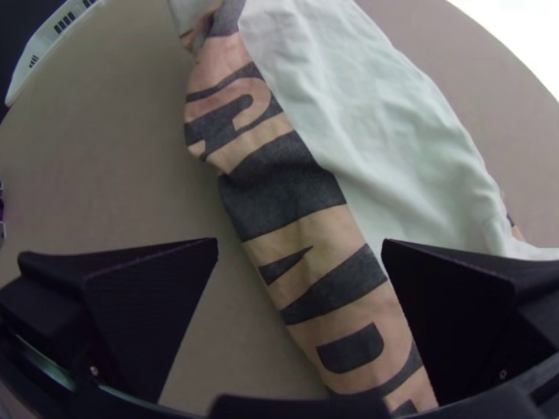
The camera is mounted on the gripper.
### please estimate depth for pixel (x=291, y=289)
136 millimetres

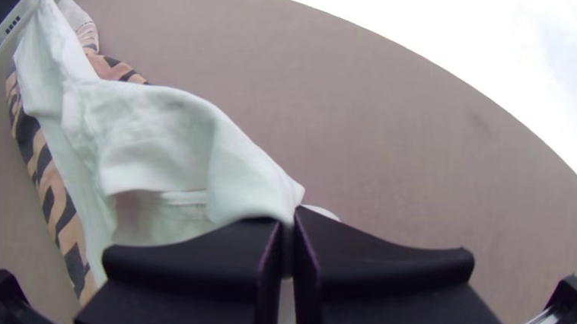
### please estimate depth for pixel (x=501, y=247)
167 millimetres

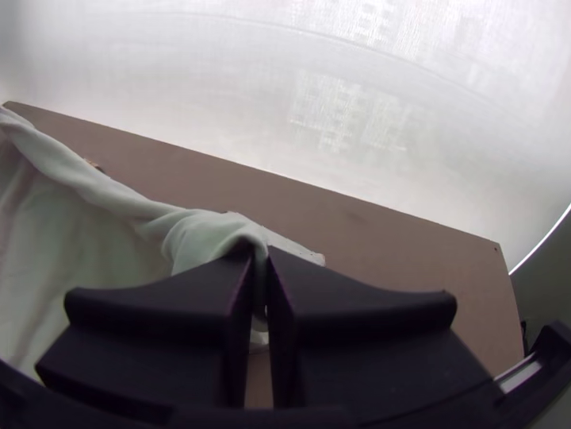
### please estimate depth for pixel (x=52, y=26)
331 millimetres

